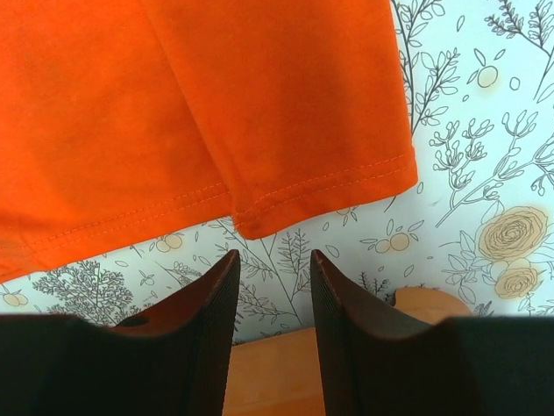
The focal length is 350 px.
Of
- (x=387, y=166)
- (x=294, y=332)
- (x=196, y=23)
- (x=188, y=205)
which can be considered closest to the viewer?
(x=196, y=23)

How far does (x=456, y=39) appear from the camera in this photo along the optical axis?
0.145 meters

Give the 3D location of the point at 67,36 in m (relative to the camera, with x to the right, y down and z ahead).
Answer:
(-0.087, -0.071, 0.142)

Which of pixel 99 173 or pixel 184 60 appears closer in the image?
pixel 184 60

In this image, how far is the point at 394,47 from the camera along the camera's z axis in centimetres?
14.1

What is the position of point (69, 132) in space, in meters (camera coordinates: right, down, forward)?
(-0.099, -0.036, 0.164)

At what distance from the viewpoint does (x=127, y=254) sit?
0.203 m

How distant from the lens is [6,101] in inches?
6.12

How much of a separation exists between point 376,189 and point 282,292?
0.309 feet

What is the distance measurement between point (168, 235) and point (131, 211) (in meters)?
0.024

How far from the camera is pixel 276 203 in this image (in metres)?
0.176

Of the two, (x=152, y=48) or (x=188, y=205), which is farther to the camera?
(x=188, y=205)

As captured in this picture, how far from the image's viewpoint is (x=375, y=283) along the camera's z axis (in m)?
0.216

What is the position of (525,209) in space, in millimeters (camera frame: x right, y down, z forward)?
(138, 1, 189)

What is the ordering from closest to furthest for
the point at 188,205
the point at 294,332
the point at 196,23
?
the point at 196,23 → the point at 188,205 → the point at 294,332

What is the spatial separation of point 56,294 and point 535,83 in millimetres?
289

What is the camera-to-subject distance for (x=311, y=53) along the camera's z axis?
144mm

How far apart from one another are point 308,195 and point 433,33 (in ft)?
0.290

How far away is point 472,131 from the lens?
0.544ft

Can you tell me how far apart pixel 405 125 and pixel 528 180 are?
0.272 feet

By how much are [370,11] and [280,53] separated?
39 millimetres

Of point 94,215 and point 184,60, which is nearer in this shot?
point 184,60

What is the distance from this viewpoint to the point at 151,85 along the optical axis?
6.01 inches
